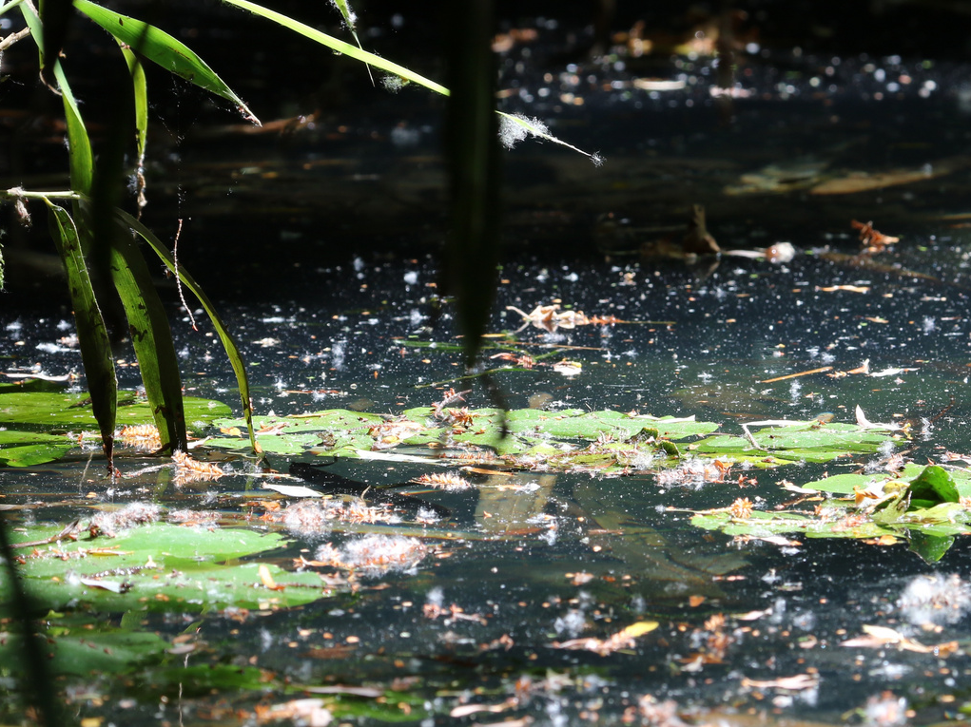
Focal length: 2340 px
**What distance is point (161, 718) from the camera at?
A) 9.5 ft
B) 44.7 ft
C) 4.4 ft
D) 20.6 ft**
C

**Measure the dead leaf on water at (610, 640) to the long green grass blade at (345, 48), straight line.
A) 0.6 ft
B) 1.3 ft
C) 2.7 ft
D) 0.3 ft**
B

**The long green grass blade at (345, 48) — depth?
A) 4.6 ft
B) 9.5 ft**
A

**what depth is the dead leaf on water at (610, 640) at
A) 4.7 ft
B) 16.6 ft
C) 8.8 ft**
A

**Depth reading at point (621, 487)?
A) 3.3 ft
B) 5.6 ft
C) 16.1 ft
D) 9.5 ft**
B

